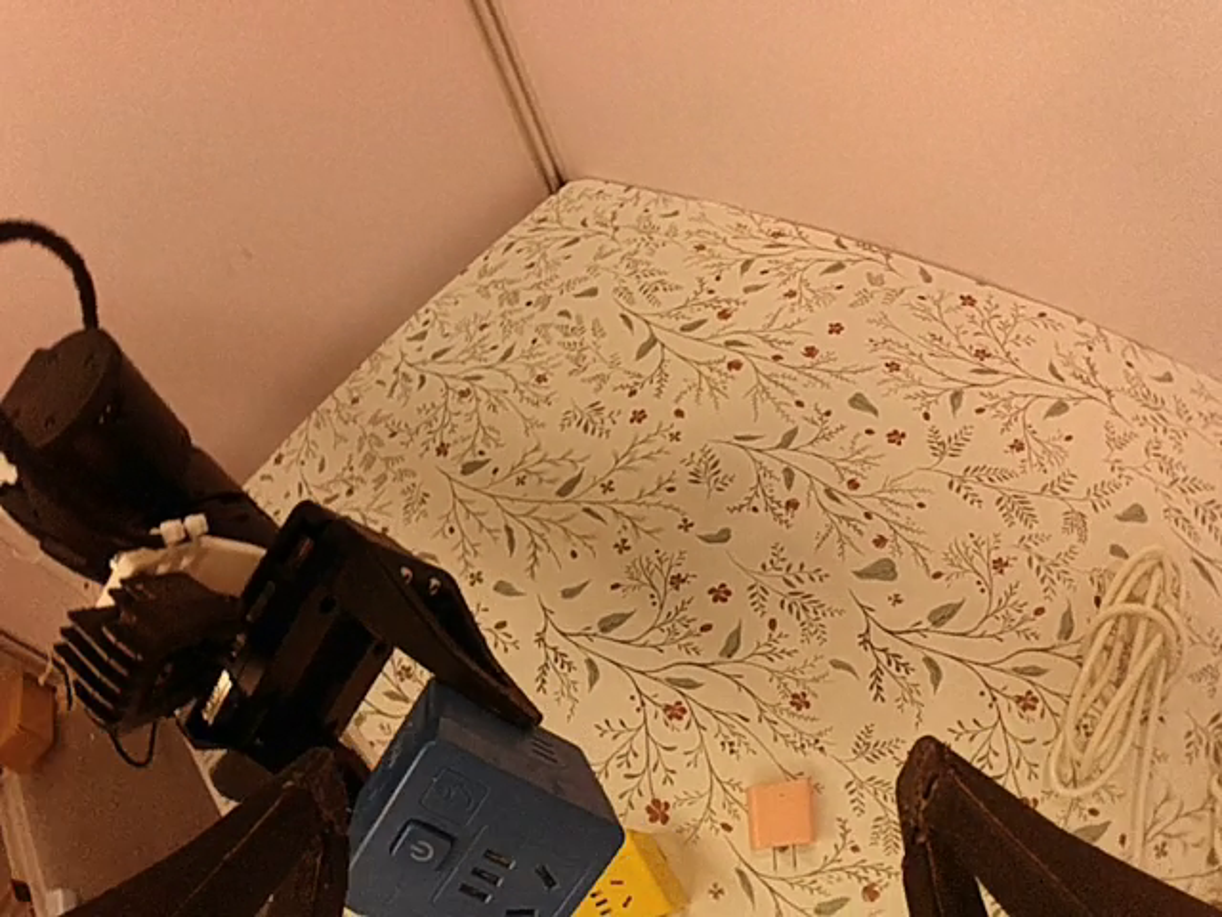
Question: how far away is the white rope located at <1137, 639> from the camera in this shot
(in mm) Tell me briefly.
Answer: Roughly 319 millimetres from the viewpoint.

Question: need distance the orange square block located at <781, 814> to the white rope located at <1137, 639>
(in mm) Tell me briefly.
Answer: That's roughly 260 millimetres.

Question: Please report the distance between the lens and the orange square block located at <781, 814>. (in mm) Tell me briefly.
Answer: Approximately 351 millimetres.

